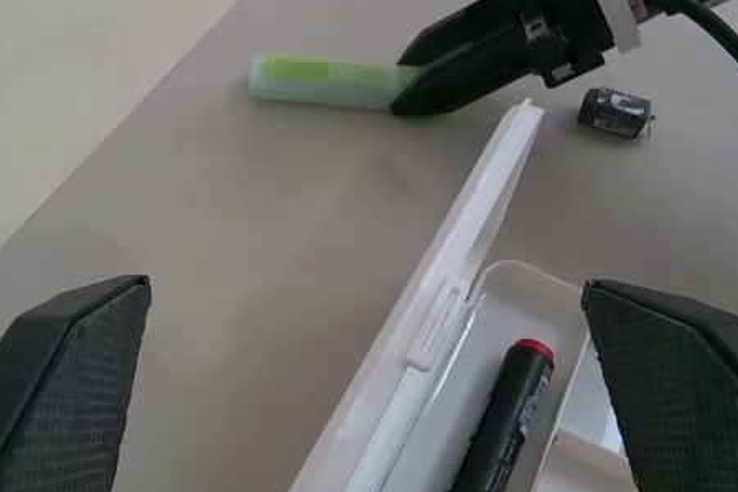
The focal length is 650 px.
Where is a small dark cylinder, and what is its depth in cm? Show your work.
Position in the image: (615, 111)
Opposite edges: (583, 104), (649, 122)
Size in the image = sqrt((649 - 583)^2 + (122 - 104)^2) = 68 px
Actual size ≈ 3.2 cm
Distance from the camera = focal length * actual size / size in the image = 650 * 3.2 / 68 = 30.6 cm
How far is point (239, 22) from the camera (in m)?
0.36
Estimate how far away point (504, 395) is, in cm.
23.6
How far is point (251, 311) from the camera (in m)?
0.27
